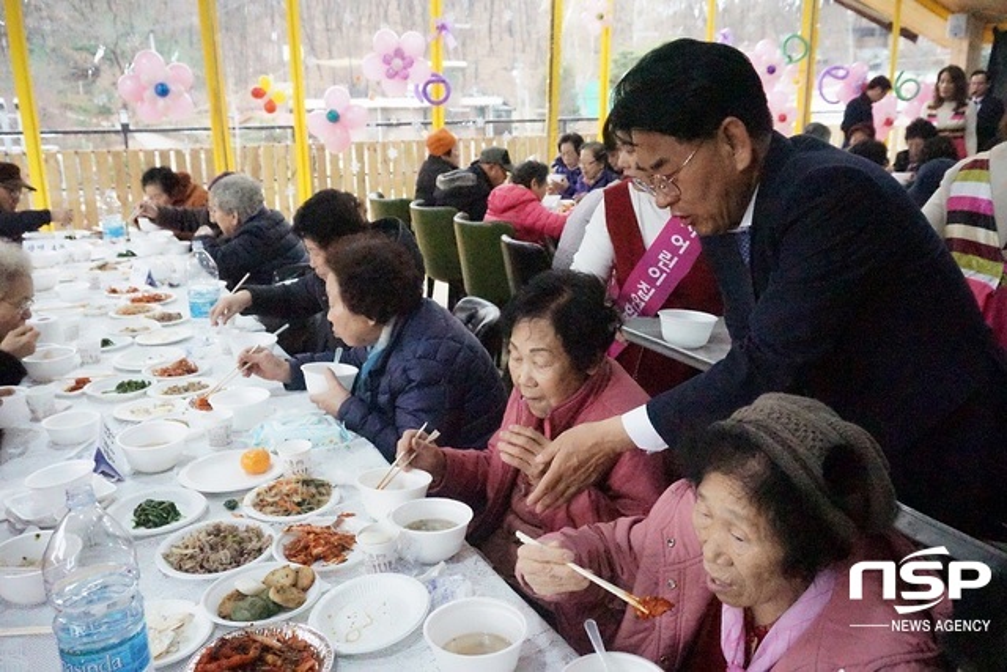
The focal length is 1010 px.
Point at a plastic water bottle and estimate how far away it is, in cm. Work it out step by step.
Location: (202, 282)
Edges: (200, 241), (203, 317)
Span in pixels = sqrt((203 - 200)^2 + (317 - 241)^2) = 76 px
Real span: about 25.1 cm
Distance = focal length * real span / span in pixels = 1010 * 25.1 / 76 = 333.6 cm
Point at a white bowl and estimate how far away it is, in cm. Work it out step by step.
Location: (431, 539)
Edges: (398, 537), (471, 518)
Span in pixels = sqrt((471 - 398)^2 + (537 - 518)^2) = 75 px
Real span: about 11.2 cm
Distance = focal length * real span / span in pixels = 1010 * 11.2 / 75 = 150.8 cm
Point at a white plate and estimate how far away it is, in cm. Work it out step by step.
Location: (254, 575)
Edges: (200, 600), (328, 586)
Span in pixels = sqrt((328 - 200)^2 + (600 - 586)^2) = 129 px
Real span: about 18.0 cm
Distance = focal length * real span / span in pixels = 1010 * 18.0 / 129 = 140.9 cm
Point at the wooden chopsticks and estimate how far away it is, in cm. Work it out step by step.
Location: (593, 578)
Edges: (515, 531), (649, 611)
Span in pixels = sqrt((649 - 515)^2 + (611 - 531)^2) = 156 px
Real span: about 20.9 cm
Distance = focal length * real span / span in pixels = 1010 * 20.9 / 156 = 135.3 cm
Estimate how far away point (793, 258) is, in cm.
147.0
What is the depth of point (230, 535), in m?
1.572
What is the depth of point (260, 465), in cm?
180.0
